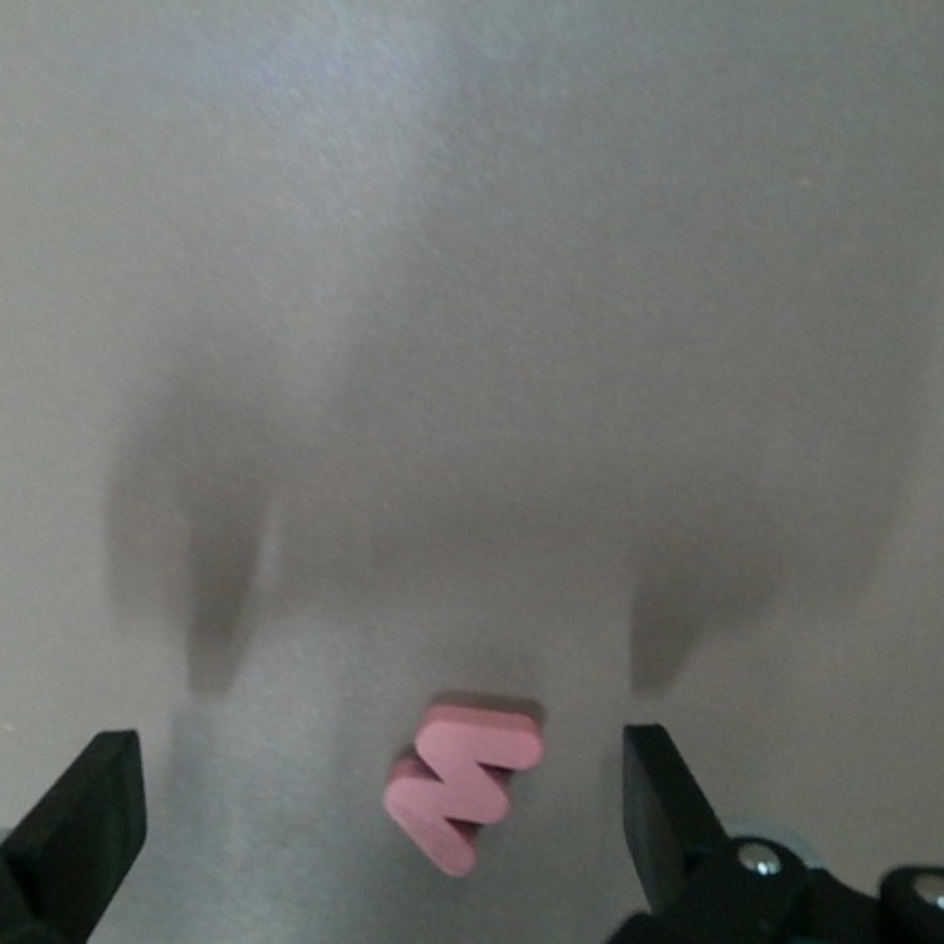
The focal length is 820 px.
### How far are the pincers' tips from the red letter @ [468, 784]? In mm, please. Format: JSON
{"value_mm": 21}

